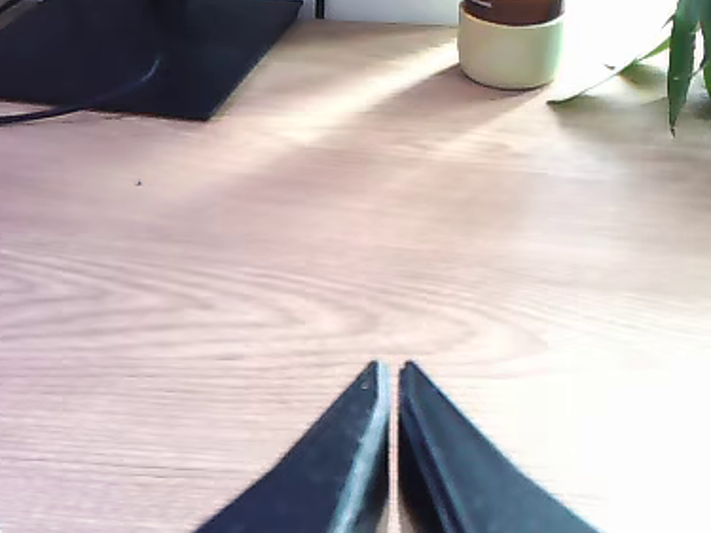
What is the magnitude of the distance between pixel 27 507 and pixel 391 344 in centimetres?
13.1

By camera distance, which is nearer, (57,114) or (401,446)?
(401,446)

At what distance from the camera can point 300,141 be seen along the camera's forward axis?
1.477ft

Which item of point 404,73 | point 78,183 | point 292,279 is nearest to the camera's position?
point 292,279

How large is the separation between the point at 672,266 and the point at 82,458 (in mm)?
237

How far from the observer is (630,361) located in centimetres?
30.8

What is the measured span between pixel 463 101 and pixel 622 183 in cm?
11.4

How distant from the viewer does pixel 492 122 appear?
1.511 feet

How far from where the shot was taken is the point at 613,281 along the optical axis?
0.346 m

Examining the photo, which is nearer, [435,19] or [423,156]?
[423,156]

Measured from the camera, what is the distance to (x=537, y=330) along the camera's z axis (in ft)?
1.061

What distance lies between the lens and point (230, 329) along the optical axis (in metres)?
0.330

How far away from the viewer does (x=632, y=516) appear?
0.834 feet

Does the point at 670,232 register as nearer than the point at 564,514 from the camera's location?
No

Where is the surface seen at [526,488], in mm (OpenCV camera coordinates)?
(18, 23, 92)

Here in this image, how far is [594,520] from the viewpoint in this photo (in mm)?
253

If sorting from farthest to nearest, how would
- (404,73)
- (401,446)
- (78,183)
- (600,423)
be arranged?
1. (404,73)
2. (78,183)
3. (600,423)
4. (401,446)

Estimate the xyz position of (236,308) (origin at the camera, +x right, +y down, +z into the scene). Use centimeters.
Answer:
(-4.7, 1.6, 34.1)

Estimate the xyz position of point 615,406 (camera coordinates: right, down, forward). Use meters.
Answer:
(0.087, 0.047, 0.290)

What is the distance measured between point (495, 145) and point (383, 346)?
0.165 metres

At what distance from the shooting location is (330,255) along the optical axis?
1.204ft

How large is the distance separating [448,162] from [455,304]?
0.369 ft

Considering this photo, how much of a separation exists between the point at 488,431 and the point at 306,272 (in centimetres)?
11.1
